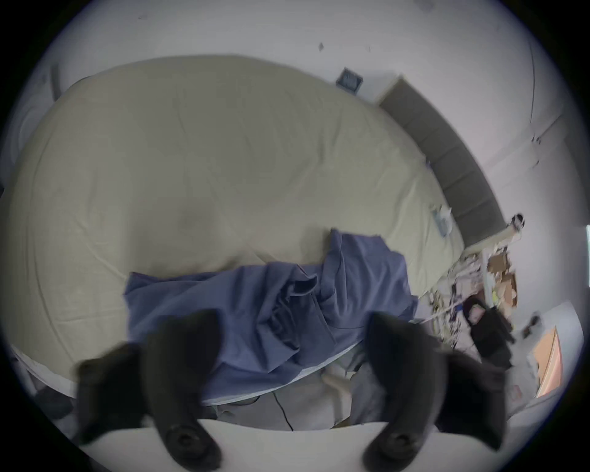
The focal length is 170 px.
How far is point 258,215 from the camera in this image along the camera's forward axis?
239mm

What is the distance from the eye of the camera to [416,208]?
497 millimetres

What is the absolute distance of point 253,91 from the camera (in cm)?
36.6

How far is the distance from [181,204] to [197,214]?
0.028 metres

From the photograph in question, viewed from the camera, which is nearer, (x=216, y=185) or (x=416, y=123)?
(x=216, y=185)

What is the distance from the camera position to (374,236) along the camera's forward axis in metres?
0.317

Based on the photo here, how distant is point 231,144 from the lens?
0.264m

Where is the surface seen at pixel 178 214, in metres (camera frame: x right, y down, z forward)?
(-0.150, -0.029, 0.191)

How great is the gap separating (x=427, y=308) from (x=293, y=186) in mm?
1496

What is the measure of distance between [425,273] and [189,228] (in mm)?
549

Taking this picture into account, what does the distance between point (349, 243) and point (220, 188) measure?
208mm

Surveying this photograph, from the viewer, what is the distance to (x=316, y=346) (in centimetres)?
15.5

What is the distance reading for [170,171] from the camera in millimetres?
202

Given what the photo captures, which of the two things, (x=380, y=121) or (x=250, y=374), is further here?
(x=380, y=121)

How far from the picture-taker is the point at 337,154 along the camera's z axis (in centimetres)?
38.7

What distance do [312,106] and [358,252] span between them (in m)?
0.490

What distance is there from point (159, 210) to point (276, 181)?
0.182 m

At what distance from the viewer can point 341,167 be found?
0.373 metres

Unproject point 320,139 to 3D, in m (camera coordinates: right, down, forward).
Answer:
(0.062, -0.237, 0.382)

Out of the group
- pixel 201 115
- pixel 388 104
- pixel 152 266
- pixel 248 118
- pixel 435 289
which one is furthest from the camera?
pixel 435 289

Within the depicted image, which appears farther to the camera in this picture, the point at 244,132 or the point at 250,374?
the point at 244,132

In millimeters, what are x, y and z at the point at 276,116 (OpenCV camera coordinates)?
(-45, -285, 349)

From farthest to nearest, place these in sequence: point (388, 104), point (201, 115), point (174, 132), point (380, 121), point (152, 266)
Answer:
point (388, 104) > point (380, 121) > point (201, 115) > point (174, 132) > point (152, 266)
